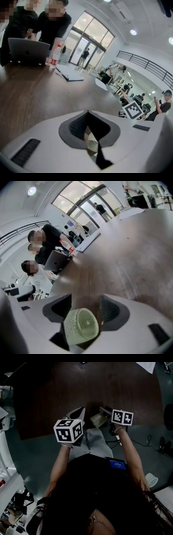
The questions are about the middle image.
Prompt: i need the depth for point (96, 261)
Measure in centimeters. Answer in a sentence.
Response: The camera is separated from point (96, 261) by 18.7 centimeters.

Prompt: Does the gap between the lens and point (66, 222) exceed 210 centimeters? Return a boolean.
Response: True

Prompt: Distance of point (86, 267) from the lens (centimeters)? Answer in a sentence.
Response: The depth at point (86, 267) is 21.2 centimeters.

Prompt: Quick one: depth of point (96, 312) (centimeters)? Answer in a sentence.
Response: The estimated depth of point (96, 312) from the camera is 8.4 centimeters.

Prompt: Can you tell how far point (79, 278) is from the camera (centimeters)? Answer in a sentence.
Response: The distance from the camera to point (79, 278) is 20.7 centimeters.

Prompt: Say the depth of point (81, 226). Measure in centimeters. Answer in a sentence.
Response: From the lens, point (81, 226) is about 262.8 centimeters away.

